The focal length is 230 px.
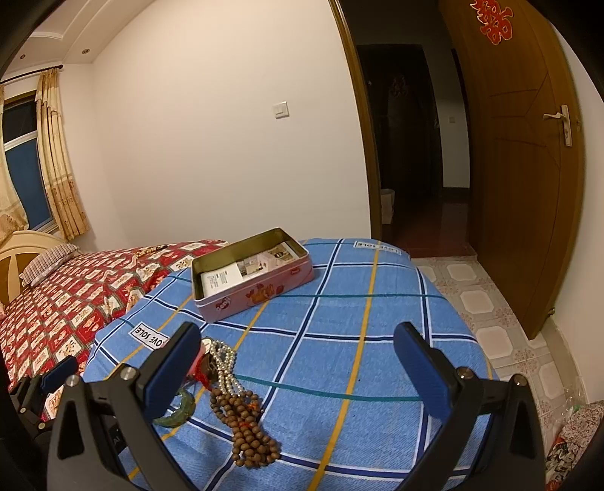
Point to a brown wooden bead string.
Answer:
[247, 431]

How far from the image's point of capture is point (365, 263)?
384mm

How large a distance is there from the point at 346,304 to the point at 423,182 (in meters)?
2.87

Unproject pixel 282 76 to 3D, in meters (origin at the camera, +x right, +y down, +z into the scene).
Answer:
(-0.071, -1.058, 1.048)

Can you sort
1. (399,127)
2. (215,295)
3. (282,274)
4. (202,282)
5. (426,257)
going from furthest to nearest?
1. (399,127)
2. (426,257)
3. (202,282)
4. (282,274)
5. (215,295)

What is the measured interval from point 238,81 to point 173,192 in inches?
38.53

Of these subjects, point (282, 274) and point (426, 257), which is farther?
point (426, 257)

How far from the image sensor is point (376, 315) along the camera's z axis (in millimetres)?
279

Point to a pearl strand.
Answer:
[224,362]

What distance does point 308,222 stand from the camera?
1495 mm

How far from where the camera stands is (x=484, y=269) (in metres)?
1.16

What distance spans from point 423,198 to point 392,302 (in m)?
2.85

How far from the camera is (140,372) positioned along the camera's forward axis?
64 millimetres

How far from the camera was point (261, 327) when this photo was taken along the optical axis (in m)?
0.31

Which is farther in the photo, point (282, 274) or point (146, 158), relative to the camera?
point (146, 158)

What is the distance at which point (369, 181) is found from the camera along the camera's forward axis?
1263 millimetres

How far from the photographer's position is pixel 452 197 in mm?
2496

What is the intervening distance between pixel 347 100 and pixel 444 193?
7.284ft

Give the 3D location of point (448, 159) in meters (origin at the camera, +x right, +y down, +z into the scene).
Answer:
(1.961, -1.258, 2.278)
